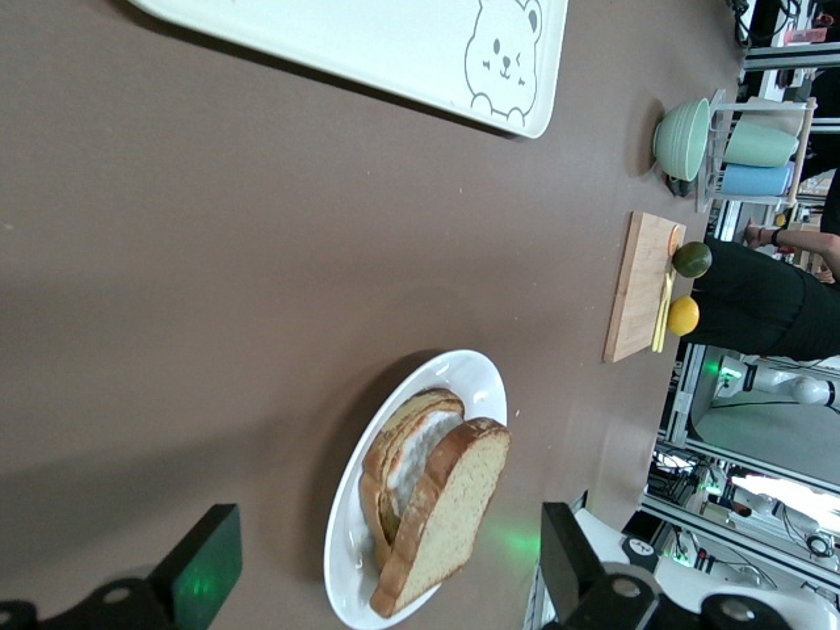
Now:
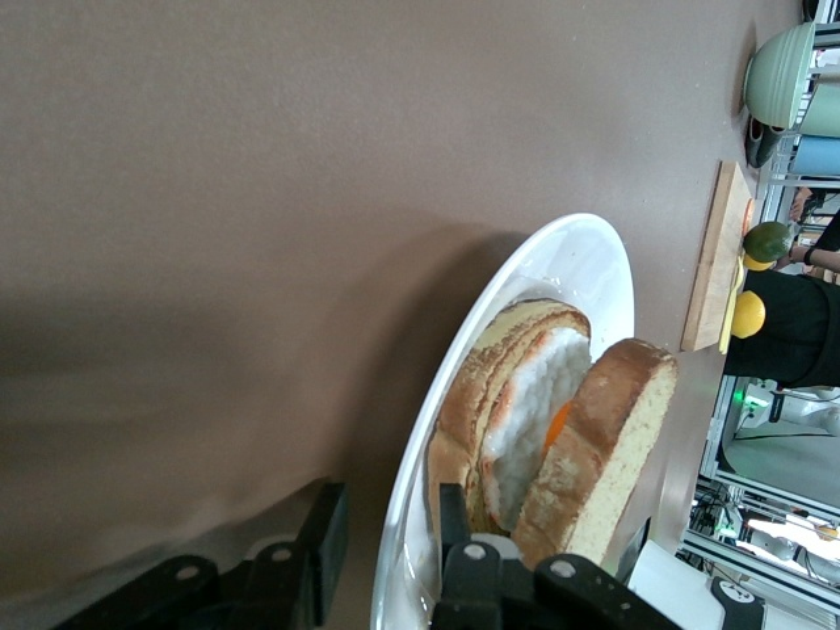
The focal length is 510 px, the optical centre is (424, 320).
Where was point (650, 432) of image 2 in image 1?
[489, 466]
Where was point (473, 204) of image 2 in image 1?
[379, 353]
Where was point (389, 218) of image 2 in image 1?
[328, 381]
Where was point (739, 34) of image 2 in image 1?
[636, 119]
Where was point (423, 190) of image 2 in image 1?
[347, 360]
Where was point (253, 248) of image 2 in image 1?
[264, 419]
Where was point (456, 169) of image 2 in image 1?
[366, 342]
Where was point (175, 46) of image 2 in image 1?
[232, 363]
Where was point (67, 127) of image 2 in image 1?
[200, 406]
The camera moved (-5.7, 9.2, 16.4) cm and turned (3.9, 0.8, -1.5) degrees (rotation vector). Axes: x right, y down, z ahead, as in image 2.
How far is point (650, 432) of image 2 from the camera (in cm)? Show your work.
Match in image 1: (489, 466)
Lens distortion: small
With the camera's turn undone = (489, 466) rotated by (-3.9, -0.8, 1.5) degrees = (479, 506)
Disparity in x = 479 - 650 = -171 px
Pixels from centre = 479 - 424 = 55 px
Depth = (focal length * move right - pixels from centre * move ahead) / disparity = (510 * (-5.7) - 55 * 16.4) / (-171) = (-2907 - 902) / (-171) = -3809 / (-171) = 22.3 cm
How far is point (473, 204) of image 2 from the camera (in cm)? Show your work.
Match in image 1: (379, 353)
Lens distortion: small
With the camera's turn undone = (379, 353) rotated by (-3.9, -0.8, 1.5) degrees = (370, 387)
Disparity in y = 387 - 204 = 183 px
Pixels from centre = 387 - 320 = 67 px
Depth = (focal length * move down - pixels from centre * move ahead) / disparity = (510 * 9.2 - 67 * 16.4) / 183 = (4692 - 1098.8) / 183 = 3593.2 / 183 = 19.6 cm
